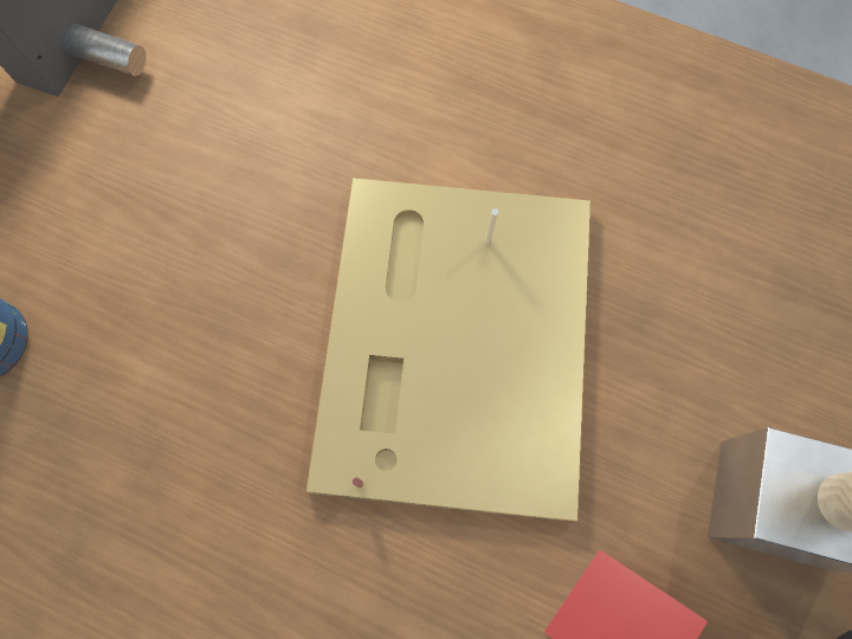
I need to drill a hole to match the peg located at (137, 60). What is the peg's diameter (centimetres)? 2.0 cm
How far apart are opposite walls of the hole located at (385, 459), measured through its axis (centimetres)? 1.3 cm
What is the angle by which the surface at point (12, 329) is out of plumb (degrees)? 0°
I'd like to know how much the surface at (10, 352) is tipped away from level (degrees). 90°
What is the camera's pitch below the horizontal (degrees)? 73°
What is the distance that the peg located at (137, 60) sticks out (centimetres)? 5.0 cm
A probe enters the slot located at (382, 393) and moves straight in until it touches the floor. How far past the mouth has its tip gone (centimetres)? 1.2 cm
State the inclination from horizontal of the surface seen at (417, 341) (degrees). 0°
